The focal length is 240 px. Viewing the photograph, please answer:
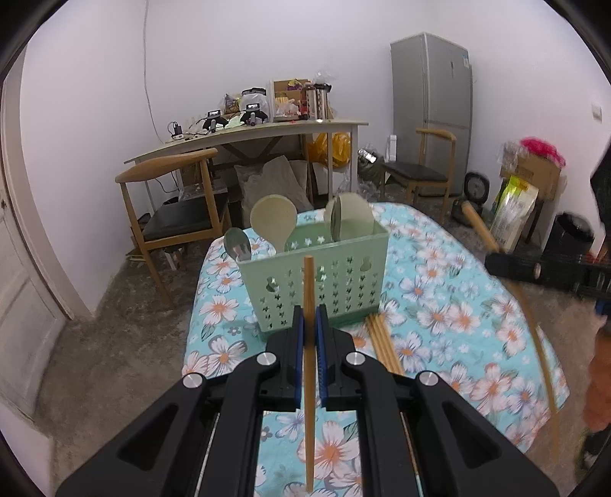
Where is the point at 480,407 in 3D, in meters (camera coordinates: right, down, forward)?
(0.215, 0.185, 0.184)

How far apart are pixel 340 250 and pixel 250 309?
187mm

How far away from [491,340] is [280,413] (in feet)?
1.04

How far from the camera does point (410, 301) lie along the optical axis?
34.7 centimetres

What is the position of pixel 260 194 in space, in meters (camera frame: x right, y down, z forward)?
(-0.290, -0.404, 1.443)

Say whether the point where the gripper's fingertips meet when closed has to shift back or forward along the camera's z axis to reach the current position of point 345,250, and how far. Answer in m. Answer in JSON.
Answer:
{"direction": "forward", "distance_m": 0.134}

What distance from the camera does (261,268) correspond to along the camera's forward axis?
25.2 centimetres

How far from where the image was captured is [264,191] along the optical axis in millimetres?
1461

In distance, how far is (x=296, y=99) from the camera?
1525mm

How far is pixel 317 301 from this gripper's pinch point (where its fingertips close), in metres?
0.17

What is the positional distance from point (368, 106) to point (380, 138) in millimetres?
370

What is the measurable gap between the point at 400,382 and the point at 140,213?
83.99 inches

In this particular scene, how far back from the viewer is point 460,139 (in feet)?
5.48

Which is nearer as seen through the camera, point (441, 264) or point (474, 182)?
point (441, 264)

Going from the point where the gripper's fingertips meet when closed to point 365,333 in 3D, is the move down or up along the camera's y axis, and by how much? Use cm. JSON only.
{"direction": "down", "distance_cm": 7.1}

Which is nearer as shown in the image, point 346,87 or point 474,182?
point 474,182

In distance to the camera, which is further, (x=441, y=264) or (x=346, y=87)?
(x=346, y=87)

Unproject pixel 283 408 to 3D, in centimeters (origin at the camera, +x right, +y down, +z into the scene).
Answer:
(-0.7, 5.0, 6.7)

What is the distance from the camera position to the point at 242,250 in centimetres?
28.3

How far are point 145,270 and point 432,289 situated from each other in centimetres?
156.5

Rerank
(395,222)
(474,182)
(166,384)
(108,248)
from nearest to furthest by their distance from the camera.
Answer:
(395,222) < (166,384) < (108,248) < (474,182)

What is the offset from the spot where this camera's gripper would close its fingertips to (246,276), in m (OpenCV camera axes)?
(-0.065, -0.015, 0.122)

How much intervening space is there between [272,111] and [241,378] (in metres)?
1.58

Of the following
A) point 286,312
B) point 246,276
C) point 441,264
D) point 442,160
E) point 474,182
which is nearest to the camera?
point 246,276

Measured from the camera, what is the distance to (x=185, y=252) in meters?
1.42

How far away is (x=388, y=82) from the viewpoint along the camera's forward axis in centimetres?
180.7

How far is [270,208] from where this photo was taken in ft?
0.89
